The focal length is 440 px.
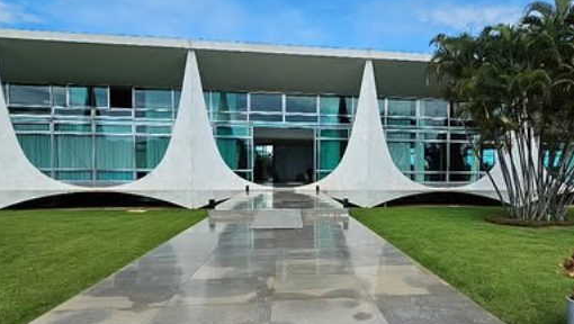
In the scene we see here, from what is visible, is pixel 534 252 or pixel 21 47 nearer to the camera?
pixel 534 252

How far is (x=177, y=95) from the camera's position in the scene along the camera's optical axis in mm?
27118

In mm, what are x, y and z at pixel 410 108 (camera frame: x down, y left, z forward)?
(-3353, -7780, 27261)

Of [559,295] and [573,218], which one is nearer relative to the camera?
[559,295]

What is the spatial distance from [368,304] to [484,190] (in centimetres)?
2159

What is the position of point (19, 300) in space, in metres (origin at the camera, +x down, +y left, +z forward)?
(1.93, 3.61, 6.55)

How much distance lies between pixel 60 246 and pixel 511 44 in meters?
14.7

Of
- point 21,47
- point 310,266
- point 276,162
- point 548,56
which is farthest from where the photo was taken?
point 276,162

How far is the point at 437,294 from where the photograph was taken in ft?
19.9

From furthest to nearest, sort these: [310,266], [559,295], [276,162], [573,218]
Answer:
[276,162] > [573,218] > [310,266] > [559,295]

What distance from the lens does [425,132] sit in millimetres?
26689

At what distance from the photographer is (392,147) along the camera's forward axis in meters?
26.7

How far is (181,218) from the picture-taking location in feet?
58.2

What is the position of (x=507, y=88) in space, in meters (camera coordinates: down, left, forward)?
(-2.45, -7.25, 13.92)

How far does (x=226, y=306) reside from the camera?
5882 mm

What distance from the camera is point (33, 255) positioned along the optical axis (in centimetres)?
1000

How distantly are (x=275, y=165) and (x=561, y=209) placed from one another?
1873 cm

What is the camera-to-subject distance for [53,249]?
10.8 meters

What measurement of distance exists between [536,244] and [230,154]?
744 inches

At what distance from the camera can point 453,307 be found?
5451 mm

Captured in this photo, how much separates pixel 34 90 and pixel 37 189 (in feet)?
22.6

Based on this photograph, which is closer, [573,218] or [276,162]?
[573,218]

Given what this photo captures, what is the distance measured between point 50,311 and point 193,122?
57.8ft
